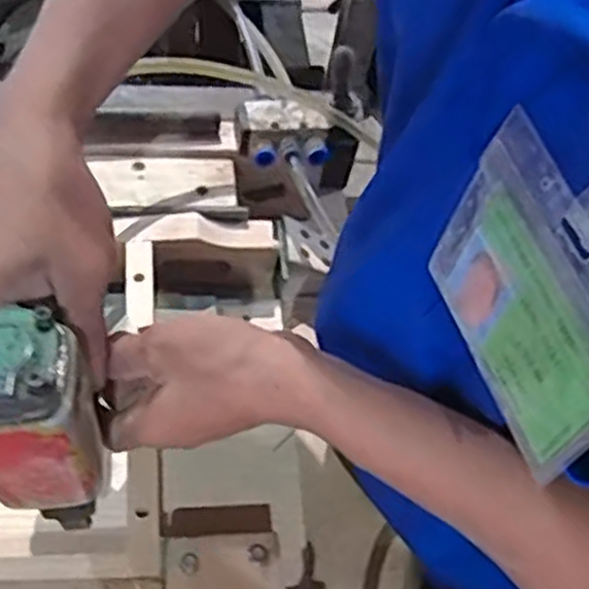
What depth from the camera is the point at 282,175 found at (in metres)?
0.688

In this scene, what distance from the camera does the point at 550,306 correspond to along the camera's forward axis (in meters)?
0.252

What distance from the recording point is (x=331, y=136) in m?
0.655

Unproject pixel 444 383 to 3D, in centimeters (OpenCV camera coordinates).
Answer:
(7.5, 4.6, 39.2)

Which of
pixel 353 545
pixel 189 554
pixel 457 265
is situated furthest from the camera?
pixel 353 545

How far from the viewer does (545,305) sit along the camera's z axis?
0.833 feet

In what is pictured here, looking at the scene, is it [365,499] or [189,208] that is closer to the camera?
[365,499]

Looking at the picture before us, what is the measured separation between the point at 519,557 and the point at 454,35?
0.224 m

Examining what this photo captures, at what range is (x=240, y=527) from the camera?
20.52 inches

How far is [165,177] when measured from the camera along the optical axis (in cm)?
64.2

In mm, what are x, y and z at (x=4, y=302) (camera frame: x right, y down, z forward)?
(-138, 4, 353)

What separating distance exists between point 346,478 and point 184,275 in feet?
0.714

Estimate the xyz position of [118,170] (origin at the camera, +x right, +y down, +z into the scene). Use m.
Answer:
(-0.146, -0.102, 0.637)

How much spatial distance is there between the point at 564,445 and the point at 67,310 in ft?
0.783

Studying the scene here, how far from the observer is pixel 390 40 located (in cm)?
38.7

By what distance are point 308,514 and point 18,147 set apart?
0.336 m

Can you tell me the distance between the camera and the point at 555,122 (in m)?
0.245

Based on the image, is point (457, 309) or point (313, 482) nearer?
point (457, 309)

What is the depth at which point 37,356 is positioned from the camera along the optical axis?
1.040 ft

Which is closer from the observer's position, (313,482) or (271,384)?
(271,384)

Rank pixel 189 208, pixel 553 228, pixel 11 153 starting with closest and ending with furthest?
pixel 553 228 < pixel 11 153 < pixel 189 208

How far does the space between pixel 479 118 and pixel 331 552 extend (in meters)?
0.362

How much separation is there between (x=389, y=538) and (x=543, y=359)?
329 mm
